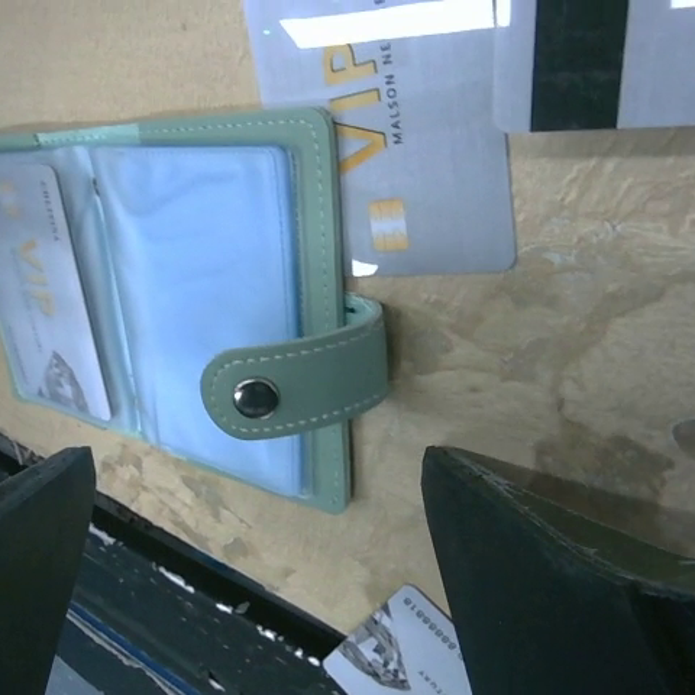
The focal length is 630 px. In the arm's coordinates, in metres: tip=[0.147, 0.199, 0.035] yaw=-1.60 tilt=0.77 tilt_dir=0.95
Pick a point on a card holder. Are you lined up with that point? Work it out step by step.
Card holder: at (241, 354)
Going straight down, the gripper lands at: (309, 429)
Gap right in the picture: about 0.002 m
Gap up in the picture: about 0.031 m
Picture right, in the arm's axes = (cos(yaw), sin(yaw)) = (cos(-1.60), sin(-1.60)) = (-0.029, -1.000)
Picture up, in the arm's axes = (-sin(yaw), cos(yaw)) = (1.000, -0.029)
Move = gap right * picture right + gap up * picture up = 0.002 * (-0.029, -1.000) + 0.031 * (1.000, -0.029) = (0.031, -0.003) m
New position = tip + move = (0.147, 0.199) + (0.031, -0.003) = (0.178, 0.196) m
Length of the move = sqrt(0.031^2 + (-0.003)^2) = 0.031 m
Lined up (within 0.02 m)? 0.031 >= 0.02, so no
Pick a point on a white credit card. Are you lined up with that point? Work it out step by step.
White credit card: at (10, 187)
Going straight down, the gripper lands at: (309, 429)
Gap right in the picture: about -0.108 m
Gap up in the picture: about 0.053 m
Picture right, in the arm's axes = (cos(yaw), sin(yaw)) = (cos(-1.60), sin(-1.60)) = (-0.029, -1.000)
Picture up, in the arm's axes = (-sin(yaw), cos(yaw)) = (1.000, -0.029)
Move = gap right * picture right + gap up * picture up = -0.108 * (-0.029, -1.000) + 0.053 * (1.000, -0.029) = (0.056, 0.106) m
New position = tip + move = (0.147, 0.199) + (0.056, 0.106) = (0.203, 0.305) m
Length of the move = sqrt(0.056^2 + 0.106^2) = 0.120 m
Lined up (within 0.02 m)? 0.120 >= 0.02, so no
